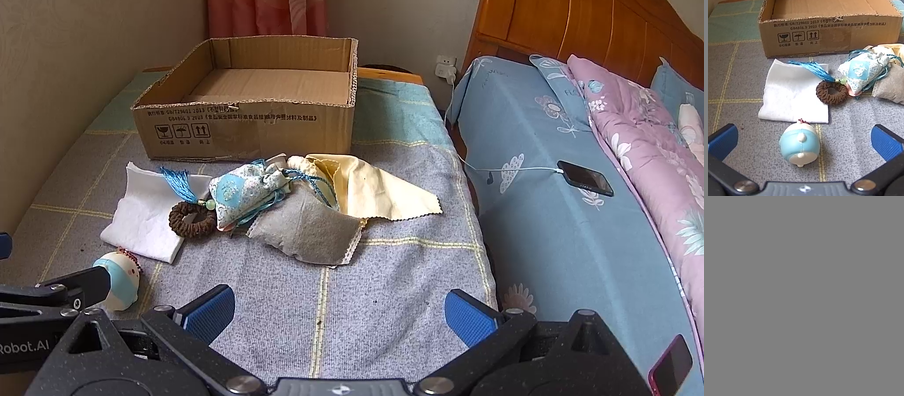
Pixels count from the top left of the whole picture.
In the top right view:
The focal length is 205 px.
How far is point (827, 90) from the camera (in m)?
0.301
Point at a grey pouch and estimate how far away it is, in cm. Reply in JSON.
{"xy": [899, 89], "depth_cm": 28.0}
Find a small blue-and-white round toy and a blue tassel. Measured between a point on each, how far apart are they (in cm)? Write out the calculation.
Small blue-and-white round toy: at (799, 147), depth ≈ 20.7 cm
Blue tassel: at (814, 69), depth ≈ 29.8 cm
Difference in the image plane ≈ 8.8 cm
Depth difference = 29.8 - 20.7 = 9.1 cm
Total distance = sqrt(difference in the image plane^2 + depth difference^2) = sqrt(8.8^2 + 9.1^2) = 12.7 cm
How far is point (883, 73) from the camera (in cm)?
29.5
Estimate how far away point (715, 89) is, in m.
0.323
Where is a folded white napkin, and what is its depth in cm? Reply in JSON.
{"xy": [792, 96], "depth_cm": 30.2}
